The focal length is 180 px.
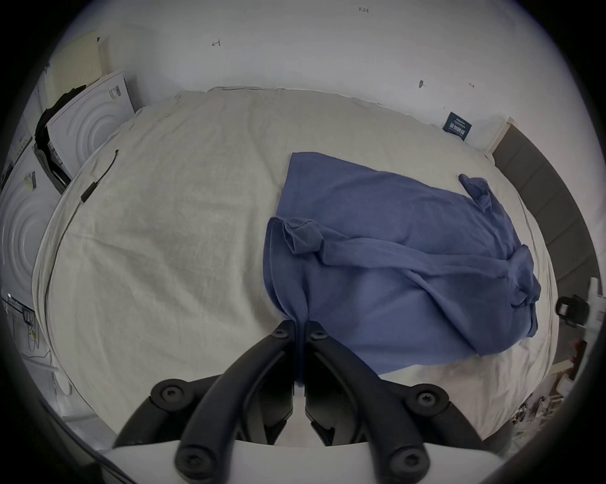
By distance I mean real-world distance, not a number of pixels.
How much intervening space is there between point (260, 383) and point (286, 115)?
500mm

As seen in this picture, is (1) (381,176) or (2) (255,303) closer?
(2) (255,303)

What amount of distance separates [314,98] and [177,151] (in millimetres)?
491

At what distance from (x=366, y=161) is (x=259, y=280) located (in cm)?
28.2

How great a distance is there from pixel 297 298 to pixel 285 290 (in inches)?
0.52

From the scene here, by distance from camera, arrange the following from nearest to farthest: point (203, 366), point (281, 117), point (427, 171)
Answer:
point (203, 366) → point (427, 171) → point (281, 117)

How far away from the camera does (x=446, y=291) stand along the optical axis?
182mm

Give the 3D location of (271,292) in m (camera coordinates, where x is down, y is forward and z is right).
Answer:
(0.047, 0.167, -0.030)

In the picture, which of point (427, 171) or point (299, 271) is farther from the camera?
point (427, 171)

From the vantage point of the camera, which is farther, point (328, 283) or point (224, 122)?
point (224, 122)

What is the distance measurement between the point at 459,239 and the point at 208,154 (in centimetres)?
47.2

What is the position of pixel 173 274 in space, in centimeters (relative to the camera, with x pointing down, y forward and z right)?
(3.7, 17.3, -15.2)

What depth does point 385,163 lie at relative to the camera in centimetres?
31.1

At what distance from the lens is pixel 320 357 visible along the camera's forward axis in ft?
0.23

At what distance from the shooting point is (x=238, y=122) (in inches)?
13.59

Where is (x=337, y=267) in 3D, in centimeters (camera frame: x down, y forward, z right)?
(2.6, 18.2, 3.6)

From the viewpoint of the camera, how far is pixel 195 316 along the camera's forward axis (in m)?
0.16

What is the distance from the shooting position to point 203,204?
222 mm

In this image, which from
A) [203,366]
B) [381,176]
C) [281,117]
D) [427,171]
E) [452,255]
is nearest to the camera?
[203,366]

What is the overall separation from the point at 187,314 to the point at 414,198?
0.36m

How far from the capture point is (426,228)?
9.13 inches

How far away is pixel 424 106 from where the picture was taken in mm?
580

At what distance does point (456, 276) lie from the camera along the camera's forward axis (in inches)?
7.66
